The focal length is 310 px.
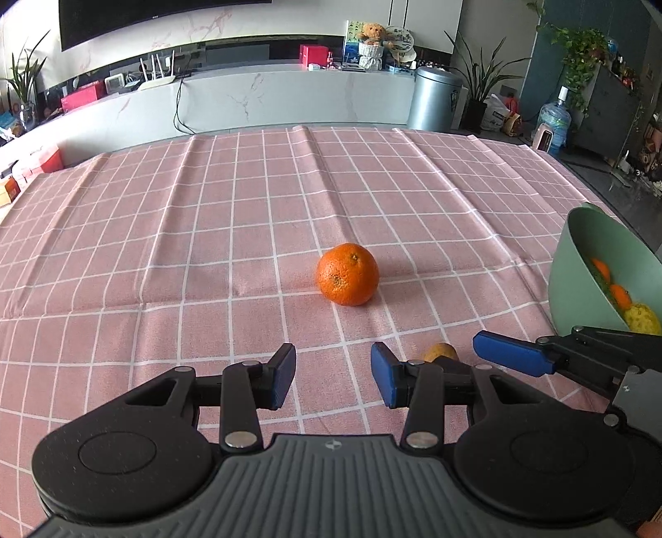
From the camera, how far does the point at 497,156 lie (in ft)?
1.57

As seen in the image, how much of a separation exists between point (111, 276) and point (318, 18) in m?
1.78

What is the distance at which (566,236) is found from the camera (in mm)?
199

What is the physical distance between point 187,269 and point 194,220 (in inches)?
2.81

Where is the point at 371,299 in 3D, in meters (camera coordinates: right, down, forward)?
(0.030, 0.018, 0.239)

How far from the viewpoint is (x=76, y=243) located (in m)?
0.25

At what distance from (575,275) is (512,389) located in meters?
0.17

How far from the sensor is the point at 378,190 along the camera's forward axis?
13.79 inches

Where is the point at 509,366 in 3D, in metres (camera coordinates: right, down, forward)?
(0.103, 0.052, 0.154)

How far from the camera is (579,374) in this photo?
117 millimetres

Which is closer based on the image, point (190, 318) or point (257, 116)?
point (190, 318)

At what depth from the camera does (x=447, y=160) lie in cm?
43.5

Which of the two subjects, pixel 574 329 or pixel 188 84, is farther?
pixel 188 84

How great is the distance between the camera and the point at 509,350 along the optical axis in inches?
5.99

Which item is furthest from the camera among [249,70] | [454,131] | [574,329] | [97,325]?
[454,131]

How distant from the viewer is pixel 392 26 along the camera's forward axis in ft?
4.47

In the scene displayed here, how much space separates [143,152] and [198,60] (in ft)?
4.63
